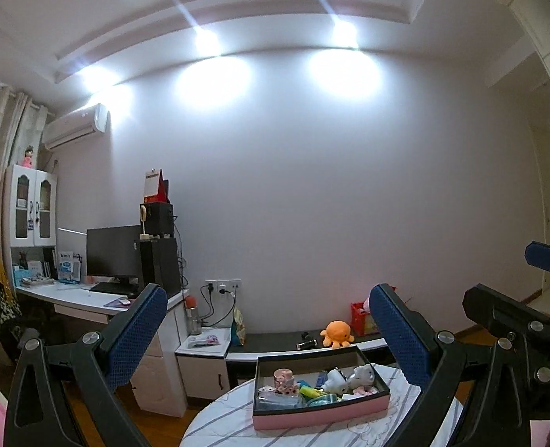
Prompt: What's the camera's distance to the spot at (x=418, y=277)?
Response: 5.2 feet

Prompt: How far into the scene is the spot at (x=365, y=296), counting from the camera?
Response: 5.2 feet

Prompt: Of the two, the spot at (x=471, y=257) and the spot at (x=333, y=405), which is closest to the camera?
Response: the spot at (x=333, y=405)

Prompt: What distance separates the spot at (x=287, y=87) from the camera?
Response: 5.4 feet

